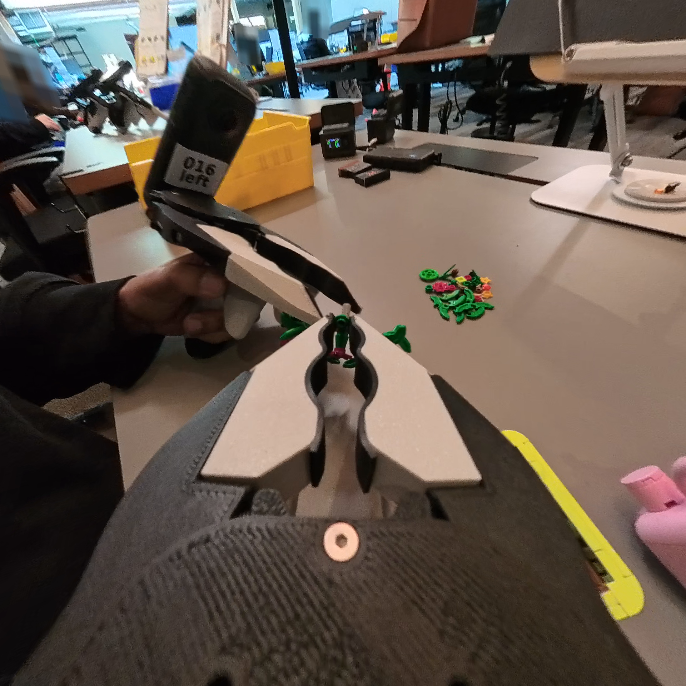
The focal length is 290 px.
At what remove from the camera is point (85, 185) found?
582 mm

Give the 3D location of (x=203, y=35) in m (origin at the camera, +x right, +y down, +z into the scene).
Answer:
(-0.522, -1.151, 1.078)

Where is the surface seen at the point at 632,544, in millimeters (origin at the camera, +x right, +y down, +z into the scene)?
(135, 94, 134)

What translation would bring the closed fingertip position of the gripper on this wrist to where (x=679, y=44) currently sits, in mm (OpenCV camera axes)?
(265, -221, 75)

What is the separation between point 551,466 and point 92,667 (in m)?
0.20

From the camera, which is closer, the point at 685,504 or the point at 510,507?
the point at 510,507

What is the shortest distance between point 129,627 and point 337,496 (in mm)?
136

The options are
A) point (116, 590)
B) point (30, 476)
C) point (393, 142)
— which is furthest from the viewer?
point (393, 142)

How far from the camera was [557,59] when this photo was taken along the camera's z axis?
0.31 meters

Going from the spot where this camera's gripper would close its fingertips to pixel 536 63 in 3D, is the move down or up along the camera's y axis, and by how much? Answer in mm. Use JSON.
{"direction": "up", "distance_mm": 311}

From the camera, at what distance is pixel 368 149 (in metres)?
0.66

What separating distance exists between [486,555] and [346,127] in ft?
2.49

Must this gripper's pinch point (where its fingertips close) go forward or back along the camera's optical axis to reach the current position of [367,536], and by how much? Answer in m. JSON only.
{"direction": "back", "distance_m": 0.102}

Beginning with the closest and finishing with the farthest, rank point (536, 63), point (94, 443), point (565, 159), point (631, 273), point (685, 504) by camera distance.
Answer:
point (685, 504), point (94, 443), point (631, 273), point (536, 63), point (565, 159)

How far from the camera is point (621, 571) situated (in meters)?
0.10

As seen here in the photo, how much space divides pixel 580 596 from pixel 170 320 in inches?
10.75

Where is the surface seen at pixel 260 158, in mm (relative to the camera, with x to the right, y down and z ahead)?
(-133, -296, 461)

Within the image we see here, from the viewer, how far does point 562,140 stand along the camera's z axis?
5.243ft

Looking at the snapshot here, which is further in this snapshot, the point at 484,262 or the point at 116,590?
the point at 484,262

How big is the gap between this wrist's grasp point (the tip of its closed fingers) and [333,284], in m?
0.05

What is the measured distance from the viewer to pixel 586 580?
0.05m

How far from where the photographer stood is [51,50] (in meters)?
3.90

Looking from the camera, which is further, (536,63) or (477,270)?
(536,63)

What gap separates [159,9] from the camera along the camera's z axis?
5.546 feet

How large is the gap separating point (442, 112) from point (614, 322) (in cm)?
203.4

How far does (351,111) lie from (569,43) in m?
0.43

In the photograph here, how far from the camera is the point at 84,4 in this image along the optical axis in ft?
13.03
